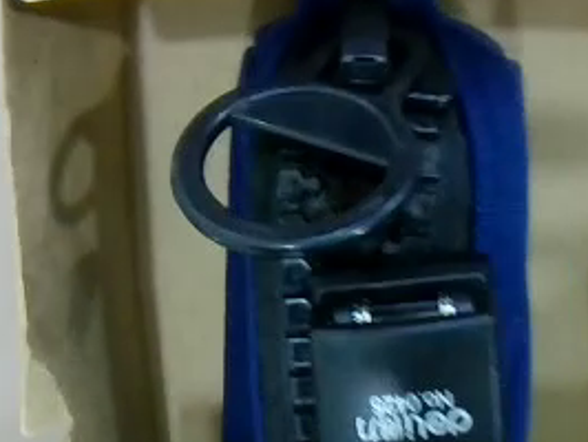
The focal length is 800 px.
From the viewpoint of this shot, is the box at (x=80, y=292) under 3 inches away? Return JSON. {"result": false}
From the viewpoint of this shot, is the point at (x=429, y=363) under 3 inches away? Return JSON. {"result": false}
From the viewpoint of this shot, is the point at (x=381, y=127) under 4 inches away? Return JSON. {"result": false}
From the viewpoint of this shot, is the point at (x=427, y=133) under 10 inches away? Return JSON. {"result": true}
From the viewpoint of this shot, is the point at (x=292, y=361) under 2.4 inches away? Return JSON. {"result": false}
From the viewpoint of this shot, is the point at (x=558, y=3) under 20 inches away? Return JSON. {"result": true}
